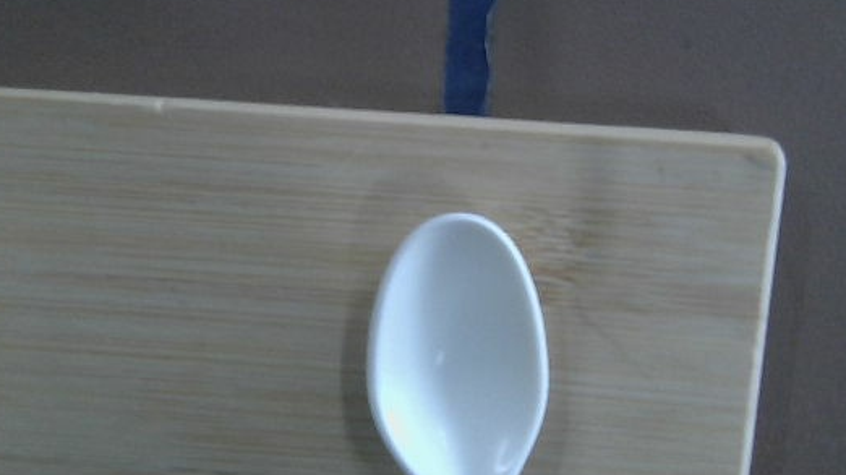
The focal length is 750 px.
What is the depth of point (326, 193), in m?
0.14
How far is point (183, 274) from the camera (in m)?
0.15
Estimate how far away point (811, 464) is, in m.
0.16
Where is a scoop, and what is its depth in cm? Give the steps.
Position in the image: (457, 368)
Edges: (373, 412), (543, 412)
Apparent size = 543 - 373 = 170 px
Real size ≈ 3.1 cm
Distance from the camera = focal length × real size / apparent size = 750 × 3.1 / 170 = 13.7 cm
